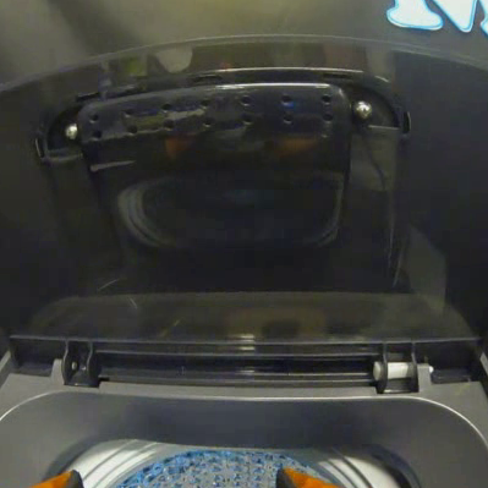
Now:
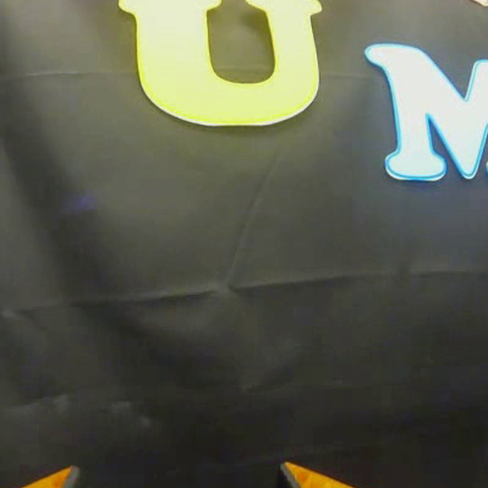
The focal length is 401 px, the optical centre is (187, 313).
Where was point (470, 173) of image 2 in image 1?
[466, 28]
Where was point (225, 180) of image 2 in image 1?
[248, 22]
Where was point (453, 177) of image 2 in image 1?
[450, 29]
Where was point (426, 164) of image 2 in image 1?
[423, 17]
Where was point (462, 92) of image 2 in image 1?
out of view
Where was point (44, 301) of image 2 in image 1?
hidden
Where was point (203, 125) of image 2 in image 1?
out of view
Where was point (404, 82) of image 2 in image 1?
out of view
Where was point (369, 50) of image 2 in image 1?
out of view
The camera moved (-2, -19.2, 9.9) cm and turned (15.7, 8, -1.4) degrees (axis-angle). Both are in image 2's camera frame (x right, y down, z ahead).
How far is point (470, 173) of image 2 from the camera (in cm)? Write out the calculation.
Same point in image 1: (466, 28)
Lens distortion: too large to triangulate
Depth by eye ≈ 53.6 cm
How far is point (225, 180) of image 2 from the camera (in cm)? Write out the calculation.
Same point in image 1: (248, 22)
Lens distortion: too large to triangulate
Depth by eye ≈ 55.8 cm
